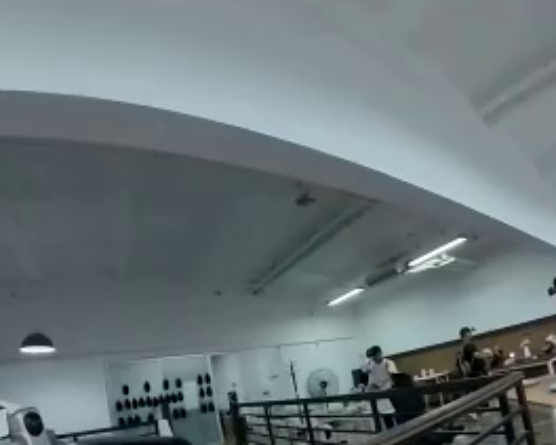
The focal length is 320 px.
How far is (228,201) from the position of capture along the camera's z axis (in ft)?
14.420

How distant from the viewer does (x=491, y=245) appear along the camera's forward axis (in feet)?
17.164

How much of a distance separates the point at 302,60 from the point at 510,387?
224.2cm

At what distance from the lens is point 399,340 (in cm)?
589.4

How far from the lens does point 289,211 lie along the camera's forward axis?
4.719 metres

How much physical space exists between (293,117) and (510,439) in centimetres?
234.2

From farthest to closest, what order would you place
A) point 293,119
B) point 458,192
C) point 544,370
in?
point 544,370, point 458,192, point 293,119

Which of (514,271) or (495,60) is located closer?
(495,60)

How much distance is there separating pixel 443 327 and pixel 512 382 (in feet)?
15.451

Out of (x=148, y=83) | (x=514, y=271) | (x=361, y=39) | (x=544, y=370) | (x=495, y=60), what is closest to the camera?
(x=148, y=83)

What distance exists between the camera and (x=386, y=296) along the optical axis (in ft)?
20.717

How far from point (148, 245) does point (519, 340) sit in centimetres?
665.3

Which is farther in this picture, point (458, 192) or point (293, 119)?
point (458, 192)

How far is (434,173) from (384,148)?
0.438 meters

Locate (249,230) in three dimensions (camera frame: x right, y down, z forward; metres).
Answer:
(-0.437, 0.124, 5.145)

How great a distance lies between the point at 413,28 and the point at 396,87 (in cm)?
73.2

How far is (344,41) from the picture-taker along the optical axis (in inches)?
82.32

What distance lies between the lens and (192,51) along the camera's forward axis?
54.87 inches

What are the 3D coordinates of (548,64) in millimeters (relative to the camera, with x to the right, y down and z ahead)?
(2271, -1658, 2240)

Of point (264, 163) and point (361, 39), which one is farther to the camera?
point (361, 39)

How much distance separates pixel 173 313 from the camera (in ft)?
22.135

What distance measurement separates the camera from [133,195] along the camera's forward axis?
13.438ft

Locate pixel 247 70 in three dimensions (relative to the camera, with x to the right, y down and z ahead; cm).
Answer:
(-15.7, -67.1, 148.0)
